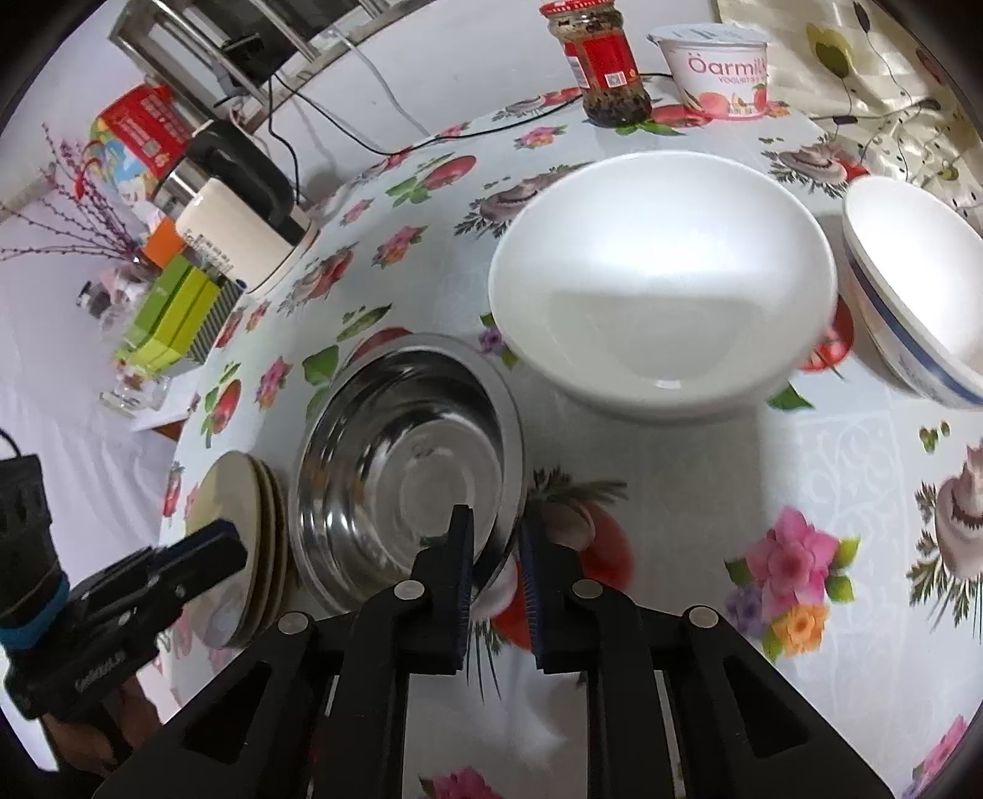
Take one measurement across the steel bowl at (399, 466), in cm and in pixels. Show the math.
Physical size ≈ 8.6 cm
Edge pixels: (354, 363), (427, 536)
Size in pixels = √((427 - 354)² + (536 - 363)²) = 188 px
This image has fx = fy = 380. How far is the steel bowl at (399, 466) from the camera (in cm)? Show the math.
Depth = focal length · physical size / size in pixels = 380 · 8.6 / 188 = 17.4 cm
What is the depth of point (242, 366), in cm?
36.7
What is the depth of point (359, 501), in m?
0.175
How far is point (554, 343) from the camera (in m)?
0.114
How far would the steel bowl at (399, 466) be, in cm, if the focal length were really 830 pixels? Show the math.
Depth = focal length · physical size / size in pixels = 830 · 8.6 / 188 = 38.0 cm
